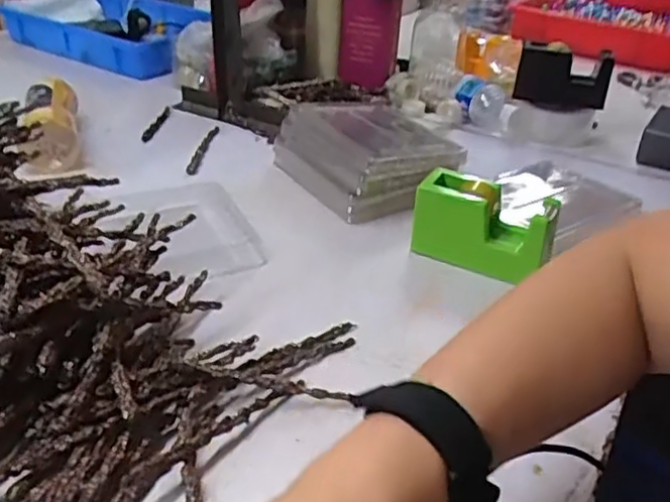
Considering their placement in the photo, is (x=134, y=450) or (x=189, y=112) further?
(x=189, y=112)

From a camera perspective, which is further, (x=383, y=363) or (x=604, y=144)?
(x=604, y=144)

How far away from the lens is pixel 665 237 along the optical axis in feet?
1.138

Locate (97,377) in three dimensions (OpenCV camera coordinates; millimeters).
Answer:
(-159, 85, 459)

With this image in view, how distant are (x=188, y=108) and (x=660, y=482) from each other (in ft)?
2.705

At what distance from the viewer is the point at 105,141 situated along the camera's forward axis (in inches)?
34.10

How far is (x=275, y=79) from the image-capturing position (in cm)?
98.7

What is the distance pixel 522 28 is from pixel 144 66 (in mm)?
772

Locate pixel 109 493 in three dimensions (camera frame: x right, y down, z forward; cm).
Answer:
(-13.3, 14.3, 40.5)

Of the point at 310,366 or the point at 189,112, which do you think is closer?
the point at 310,366

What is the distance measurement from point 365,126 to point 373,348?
35.1 centimetres

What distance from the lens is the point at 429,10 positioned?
127.0 centimetres

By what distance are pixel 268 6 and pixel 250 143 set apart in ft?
0.650

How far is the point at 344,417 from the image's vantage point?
483 mm

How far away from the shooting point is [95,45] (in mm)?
1073

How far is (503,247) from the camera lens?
0.630 meters

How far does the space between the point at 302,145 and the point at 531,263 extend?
0.995ft

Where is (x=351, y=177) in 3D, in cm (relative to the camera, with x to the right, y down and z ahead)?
(1.8, -7.7, 71.5)

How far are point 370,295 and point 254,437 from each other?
19.6 centimetres

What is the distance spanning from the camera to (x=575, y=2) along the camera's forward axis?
1.846 meters

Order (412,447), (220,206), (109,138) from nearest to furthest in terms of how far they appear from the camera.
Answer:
(412,447) < (220,206) < (109,138)

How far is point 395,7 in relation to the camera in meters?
1.034

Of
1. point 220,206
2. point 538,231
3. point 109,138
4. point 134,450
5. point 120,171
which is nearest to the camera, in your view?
point 134,450
